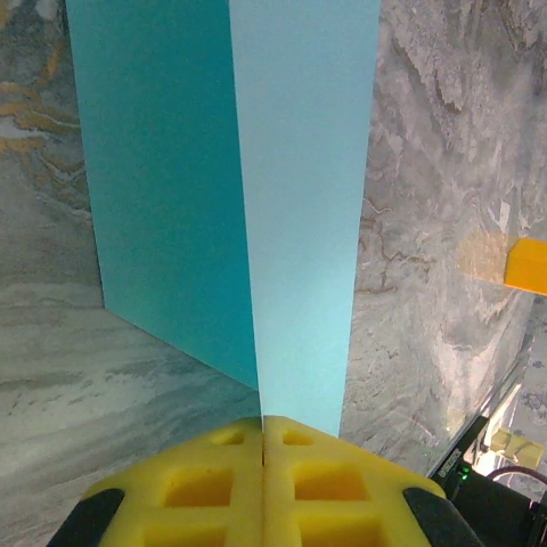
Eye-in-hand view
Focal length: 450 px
Input: How far forward along the gripper's axis does the small orange block near <539, 267> sit relative to the gripper's fingertips, in cm? No need to be exact. Write numbers in words.
Output: Twenty-six centimetres
Input: Sideways move to line up with the small orange block near <539, 267>, please. (Unit: cm) No need to be exact. Write numbers in words.
Output: Right by twenty-three centimetres
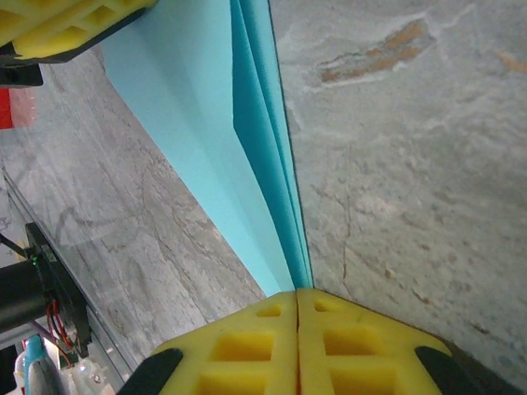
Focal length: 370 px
Input: How far forward along the gripper's axis does the paper near <201, 123> sit relative to the gripper's fingertips, in cm? No need to be exact. Write numbers in words.
Output: Four centimetres
Input: Sideways move to line up with the paper near <201, 123>, please. (Unit: cm) No need to be exact. Write numbers in words.
Output: Left by three centimetres
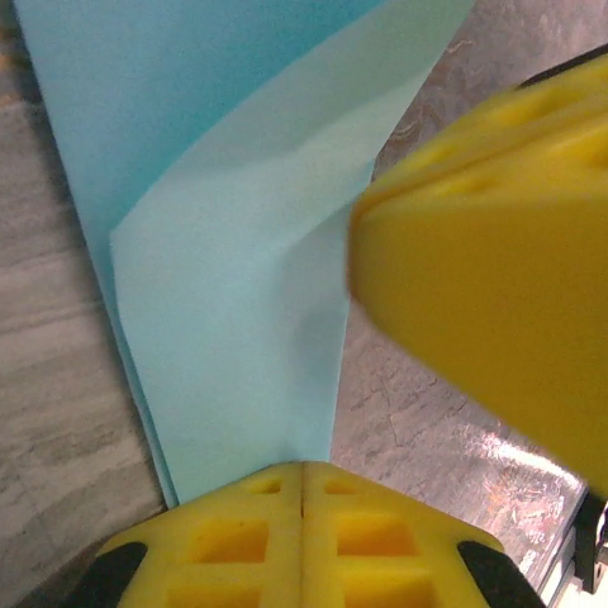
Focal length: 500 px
Input: Sideways move to line up with the paper near <234, 291>, please. (Unit: cm) No need to be exact. Write numbers in words.
Output: Left by one centimetre
